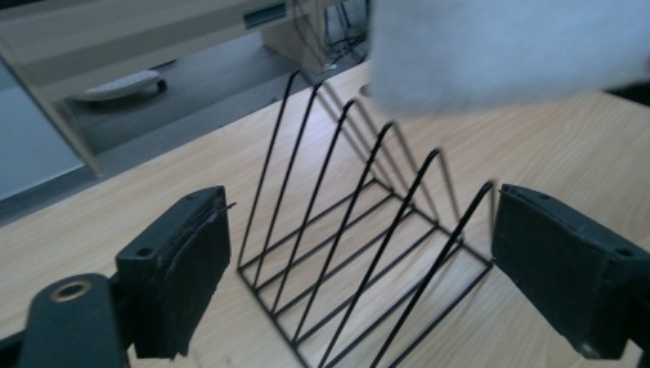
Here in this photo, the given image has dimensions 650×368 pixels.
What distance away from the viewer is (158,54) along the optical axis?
4.151ft

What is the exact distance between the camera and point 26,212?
1.21m

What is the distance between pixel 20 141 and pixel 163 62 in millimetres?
542

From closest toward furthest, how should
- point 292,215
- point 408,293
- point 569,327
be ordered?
point 569,327, point 408,293, point 292,215

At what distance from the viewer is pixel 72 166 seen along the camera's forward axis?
1242 mm

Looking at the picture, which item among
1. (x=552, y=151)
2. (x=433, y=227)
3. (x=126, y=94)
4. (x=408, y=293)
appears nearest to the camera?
(x=408, y=293)

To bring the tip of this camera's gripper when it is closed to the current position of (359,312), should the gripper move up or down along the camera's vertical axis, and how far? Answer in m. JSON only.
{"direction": "down", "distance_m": 0.106}

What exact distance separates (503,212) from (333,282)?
244 mm

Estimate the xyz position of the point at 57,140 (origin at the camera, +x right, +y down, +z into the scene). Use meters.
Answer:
(-0.946, -0.155, 1.164)

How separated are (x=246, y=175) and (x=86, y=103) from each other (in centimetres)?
176.1

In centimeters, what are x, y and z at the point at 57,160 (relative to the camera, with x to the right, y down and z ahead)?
(-97.3, -8.8, 119.7)

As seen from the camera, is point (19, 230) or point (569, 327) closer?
point (569, 327)

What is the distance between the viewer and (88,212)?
392 mm

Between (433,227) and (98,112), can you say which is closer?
(433,227)

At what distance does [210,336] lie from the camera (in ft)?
0.94

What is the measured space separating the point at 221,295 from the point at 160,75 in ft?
5.65

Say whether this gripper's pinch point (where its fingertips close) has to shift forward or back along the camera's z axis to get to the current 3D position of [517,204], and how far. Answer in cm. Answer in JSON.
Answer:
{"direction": "back", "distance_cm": 2.9}

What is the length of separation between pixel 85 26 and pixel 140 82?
56.7 cm

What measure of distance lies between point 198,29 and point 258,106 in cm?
41.5

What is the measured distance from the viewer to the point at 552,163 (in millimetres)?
410

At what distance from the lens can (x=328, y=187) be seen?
0.40 m

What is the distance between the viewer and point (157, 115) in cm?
159.8

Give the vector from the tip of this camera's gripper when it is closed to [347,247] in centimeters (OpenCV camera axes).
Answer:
(1.3, 5.7, 22.8)

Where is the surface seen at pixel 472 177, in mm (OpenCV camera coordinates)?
(179, -9, 402)

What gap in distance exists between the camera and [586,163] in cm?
40.6

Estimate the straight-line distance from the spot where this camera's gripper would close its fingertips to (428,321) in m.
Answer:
0.22
